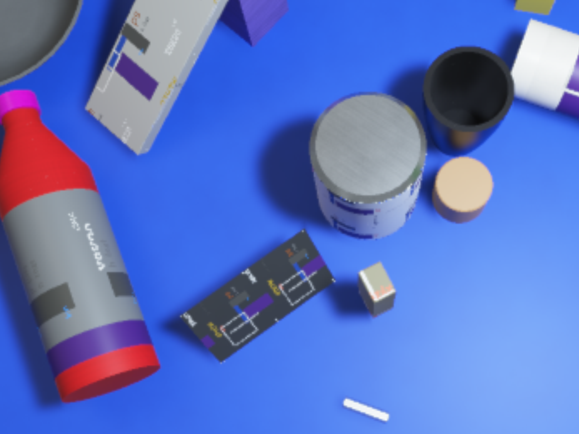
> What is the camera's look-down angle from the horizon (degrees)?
75
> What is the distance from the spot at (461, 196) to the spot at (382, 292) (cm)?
10
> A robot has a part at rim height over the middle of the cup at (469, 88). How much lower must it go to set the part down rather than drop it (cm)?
8
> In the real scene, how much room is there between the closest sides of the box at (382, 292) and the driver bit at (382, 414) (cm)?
6
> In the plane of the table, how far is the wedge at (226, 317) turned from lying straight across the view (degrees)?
35
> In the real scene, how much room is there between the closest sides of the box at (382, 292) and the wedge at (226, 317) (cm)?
2
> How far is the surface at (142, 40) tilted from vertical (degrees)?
53
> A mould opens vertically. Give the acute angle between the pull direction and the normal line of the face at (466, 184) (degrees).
0
